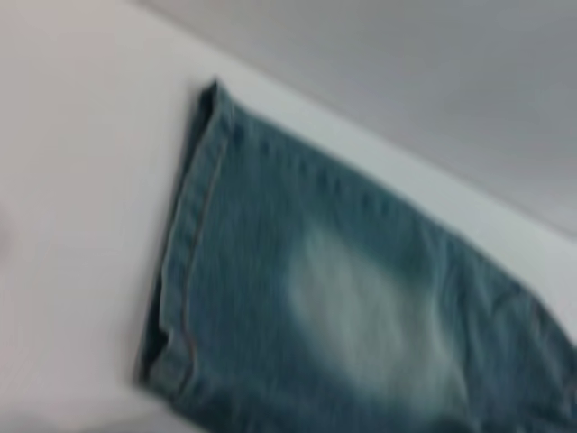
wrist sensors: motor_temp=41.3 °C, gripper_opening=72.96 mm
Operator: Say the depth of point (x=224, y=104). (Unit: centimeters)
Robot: 33.7 cm or so.
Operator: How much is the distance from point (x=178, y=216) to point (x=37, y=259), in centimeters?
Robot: Looks like 7.4 cm.
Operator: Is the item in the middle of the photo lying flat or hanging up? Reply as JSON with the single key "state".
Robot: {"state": "lying flat"}
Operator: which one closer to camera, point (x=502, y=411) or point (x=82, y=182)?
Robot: Looks like point (x=82, y=182).
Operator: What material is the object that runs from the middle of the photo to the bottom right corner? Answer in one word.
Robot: Denim
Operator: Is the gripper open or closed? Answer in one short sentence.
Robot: The gripper's jaws can't be made out in this photo, so I can't tell.
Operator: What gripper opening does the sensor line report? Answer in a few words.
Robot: 72.96 mm
